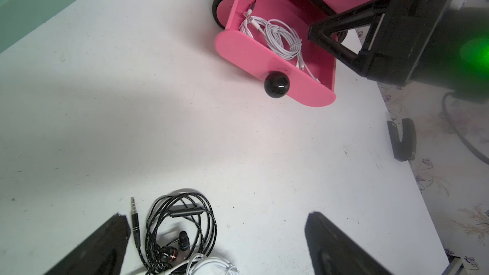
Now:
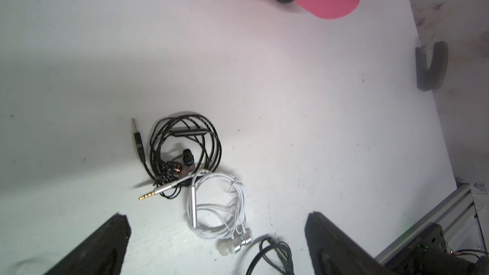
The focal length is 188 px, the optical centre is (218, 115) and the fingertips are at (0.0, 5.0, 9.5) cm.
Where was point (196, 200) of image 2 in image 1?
out of view
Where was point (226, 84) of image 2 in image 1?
[222, 160]
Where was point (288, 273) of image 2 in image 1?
out of view
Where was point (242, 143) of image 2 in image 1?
[237, 221]
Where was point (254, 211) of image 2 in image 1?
out of view
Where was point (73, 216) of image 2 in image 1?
out of view
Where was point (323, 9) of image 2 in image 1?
[308, 100]
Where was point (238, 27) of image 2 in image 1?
[234, 108]
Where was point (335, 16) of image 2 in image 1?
[318, 105]
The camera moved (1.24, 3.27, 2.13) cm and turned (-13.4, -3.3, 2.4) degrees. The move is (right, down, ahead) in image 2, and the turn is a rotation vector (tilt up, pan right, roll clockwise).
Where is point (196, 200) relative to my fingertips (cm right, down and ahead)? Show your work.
In image 1: out of view, so can't triangulate
Depth ≈ 20.6 cm
Right of the camera ≈ -2.4 cm
Down from the camera ≈ 8.7 cm
From the fingertips = (right, down, depth) - fingertips = (-2.4, 8.7, 20.6) - (0.0, 5.0, 9.5) = (-2.4, 3.7, 11.1) cm
Would closing now pinch that exact spot? no
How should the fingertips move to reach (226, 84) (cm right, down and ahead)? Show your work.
In image 1: (222, 160)
Lens distortion: small, but non-square pixels can throw off triangulation
Depth ≈ 23.9 cm
Right of the camera ≈ 0.9 cm
Down from the camera ≈ -3.7 cm
From the fingertips = (right, down, depth) - fingertips = (0.9, -3.7, 23.9) - (0.0, 5.0, 9.5) = (0.9, -8.7, 14.4) cm
Would closing now pinch that exact spot? no
